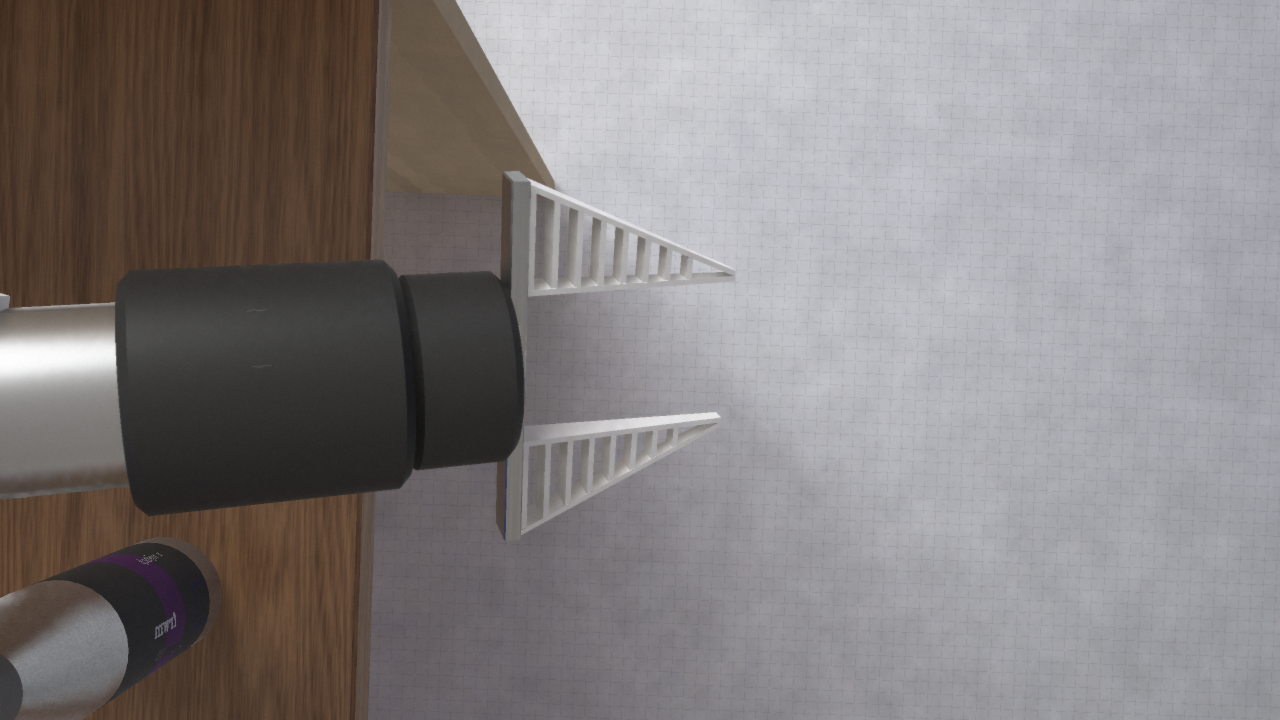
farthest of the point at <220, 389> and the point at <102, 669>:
the point at <102, 669>
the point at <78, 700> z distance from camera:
402 mm
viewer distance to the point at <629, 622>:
1410 mm
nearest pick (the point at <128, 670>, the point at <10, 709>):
the point at <10, 709>
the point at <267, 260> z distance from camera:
519 mm
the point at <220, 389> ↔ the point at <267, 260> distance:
229 mm
